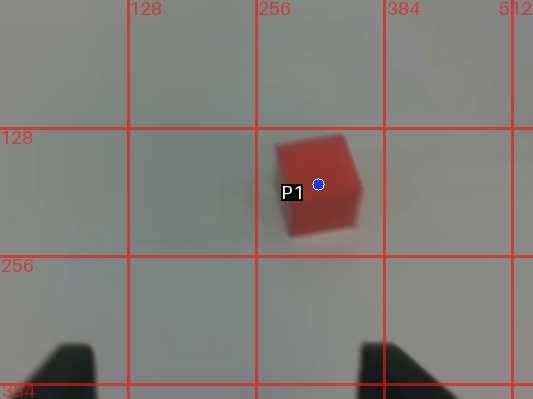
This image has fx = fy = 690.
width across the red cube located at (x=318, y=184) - 46 millimeters
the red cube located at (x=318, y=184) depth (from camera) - 363 millimeters
